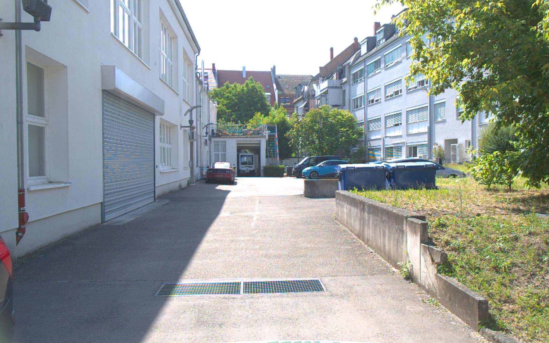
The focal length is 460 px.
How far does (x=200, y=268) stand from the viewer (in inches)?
274

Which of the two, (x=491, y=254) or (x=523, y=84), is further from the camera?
(x=523, y=84)

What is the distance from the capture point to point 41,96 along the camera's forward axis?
372 inches

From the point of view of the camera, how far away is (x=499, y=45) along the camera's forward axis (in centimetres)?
724

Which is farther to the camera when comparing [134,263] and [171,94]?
[171,94]

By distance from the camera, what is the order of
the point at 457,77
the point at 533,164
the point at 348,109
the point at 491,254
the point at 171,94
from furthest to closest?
the point at 348,109, the point at 171,94, the point at 457,77, the point at 533,164, the point at 491,254

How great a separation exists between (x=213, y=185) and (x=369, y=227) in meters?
21.5

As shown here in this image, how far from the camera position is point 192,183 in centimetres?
3040

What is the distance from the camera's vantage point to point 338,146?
170ft

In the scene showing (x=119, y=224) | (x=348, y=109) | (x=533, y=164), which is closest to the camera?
(x=533, y=164)

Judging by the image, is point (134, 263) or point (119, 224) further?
point (119, 224)

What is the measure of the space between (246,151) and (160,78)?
3003 centimetres

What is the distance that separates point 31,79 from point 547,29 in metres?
8.89

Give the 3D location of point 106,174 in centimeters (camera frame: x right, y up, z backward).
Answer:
(-432, -6, -1194)

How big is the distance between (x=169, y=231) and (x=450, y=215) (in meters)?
6.27

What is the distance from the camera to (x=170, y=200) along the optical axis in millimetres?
18254

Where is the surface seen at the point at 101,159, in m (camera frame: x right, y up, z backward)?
(-4.26, 0.29, -11.45)

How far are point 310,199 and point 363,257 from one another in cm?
1041

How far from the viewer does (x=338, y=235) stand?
9.52 metres

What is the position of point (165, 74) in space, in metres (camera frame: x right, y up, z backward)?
(-5.14, 4.37, -21.92)

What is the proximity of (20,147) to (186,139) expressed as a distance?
20.1 meters

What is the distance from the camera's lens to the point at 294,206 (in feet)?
50.5

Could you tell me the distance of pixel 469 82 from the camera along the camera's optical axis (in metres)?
9.28
